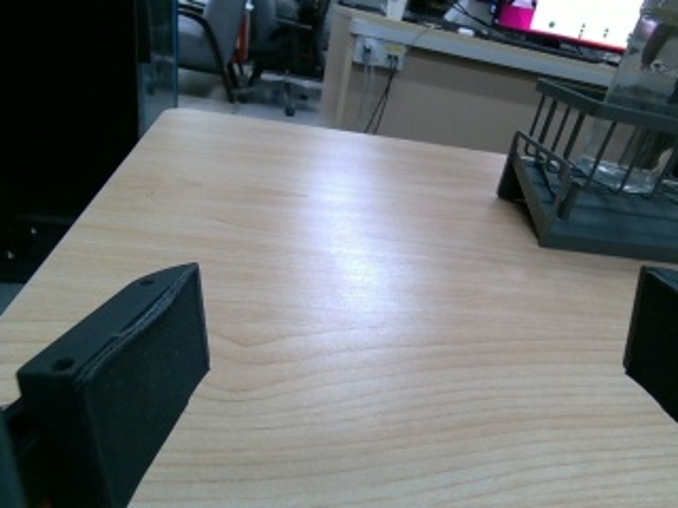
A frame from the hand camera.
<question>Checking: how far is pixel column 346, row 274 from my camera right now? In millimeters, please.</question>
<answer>250</answer>
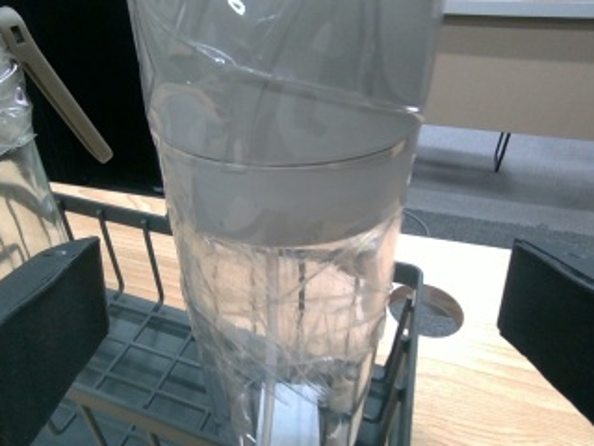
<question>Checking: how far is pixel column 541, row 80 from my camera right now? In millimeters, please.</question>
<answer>1257</answer>
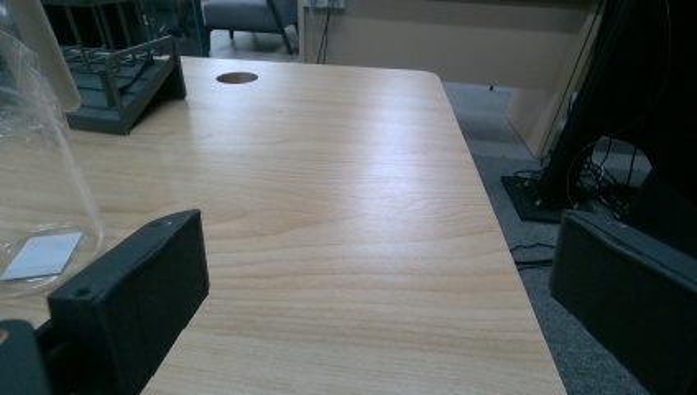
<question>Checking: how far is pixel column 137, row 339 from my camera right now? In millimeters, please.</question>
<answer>61</answer>
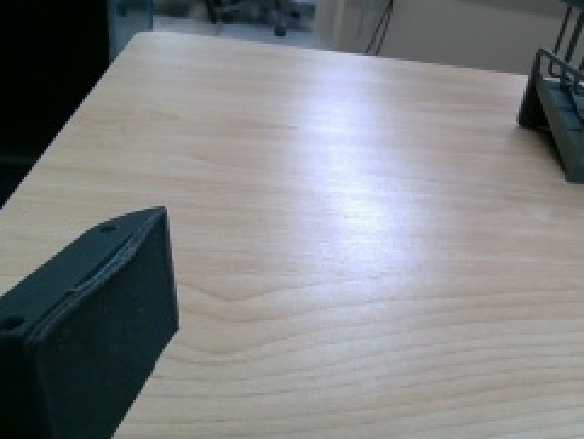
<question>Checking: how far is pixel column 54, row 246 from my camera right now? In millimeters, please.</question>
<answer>214</answer>
